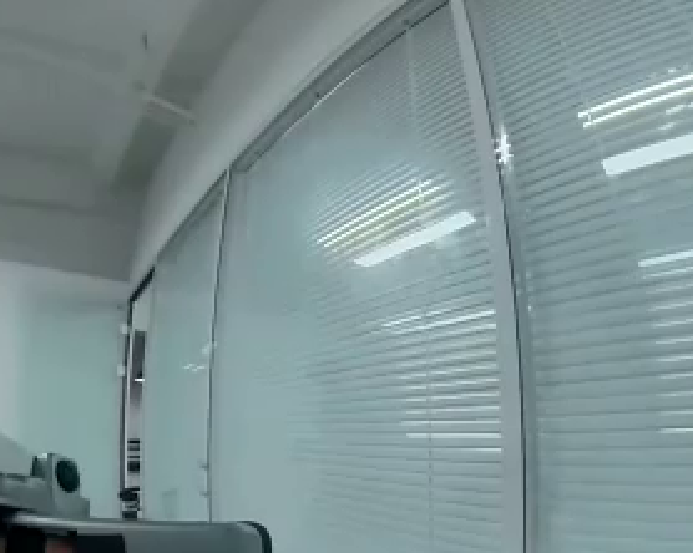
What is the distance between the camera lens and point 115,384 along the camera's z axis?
8.728 feet

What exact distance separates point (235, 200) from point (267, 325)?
26.47 inches

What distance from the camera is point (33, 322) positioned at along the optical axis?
2.497 m

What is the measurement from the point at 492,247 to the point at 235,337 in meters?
0.892

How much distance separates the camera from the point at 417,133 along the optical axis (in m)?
0.798

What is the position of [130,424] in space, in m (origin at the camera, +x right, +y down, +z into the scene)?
(-1.595, 0.998, 2.396)

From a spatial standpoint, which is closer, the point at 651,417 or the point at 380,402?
the point at 651,417

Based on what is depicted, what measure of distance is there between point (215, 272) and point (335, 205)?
721 mm

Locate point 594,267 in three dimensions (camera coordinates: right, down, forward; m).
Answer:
(0.326, -0.026, 0.449)

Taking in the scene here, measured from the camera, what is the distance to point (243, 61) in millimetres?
1958

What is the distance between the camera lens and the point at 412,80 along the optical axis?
86.7cm

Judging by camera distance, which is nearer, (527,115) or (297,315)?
(527,115)

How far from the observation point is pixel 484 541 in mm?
422

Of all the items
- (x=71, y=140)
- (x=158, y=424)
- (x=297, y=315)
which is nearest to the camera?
(x=297, y=315)

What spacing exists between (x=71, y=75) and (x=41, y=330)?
1.835m

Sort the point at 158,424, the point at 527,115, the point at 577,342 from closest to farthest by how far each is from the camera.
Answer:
the point at 577,342, the point at 527,115, the point at 158,424

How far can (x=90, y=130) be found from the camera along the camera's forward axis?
104.94 inches

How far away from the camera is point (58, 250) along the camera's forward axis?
2.889 metres

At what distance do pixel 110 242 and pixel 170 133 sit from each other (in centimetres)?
111.4

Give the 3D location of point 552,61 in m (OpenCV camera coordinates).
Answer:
(0.342, -0.393, 0.592)

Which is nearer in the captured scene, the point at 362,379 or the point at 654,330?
the point at 654,330

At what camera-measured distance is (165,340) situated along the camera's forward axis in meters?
1.881

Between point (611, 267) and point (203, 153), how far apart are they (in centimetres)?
207.7
